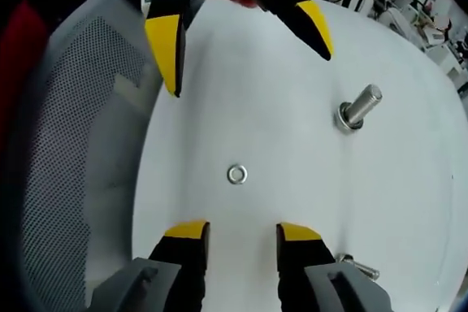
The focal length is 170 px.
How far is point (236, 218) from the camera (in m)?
0.152
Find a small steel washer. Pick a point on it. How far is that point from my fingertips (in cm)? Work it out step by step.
Where the fingertips would meet: pixel (241, 227), depth ≈ 12.5 cm
Small steel washer: pixel (236, 174), depth ≈ 16.5 cm
Forward = object depth - fingertip depth = 16.5 - 12.5 = 4.0 cm
Right of the fingertips ≈ -0.3 cm
Down from the fingertips ≈ -3.8 cm
Distance = sqrt(forward^2 + right^2 + down^2) = sqrt(4.0^2 + (-0.3)^2 + (-3.8)^2) = 5.5 cm
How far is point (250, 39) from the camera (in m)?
0.227
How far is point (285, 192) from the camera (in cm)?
15.7
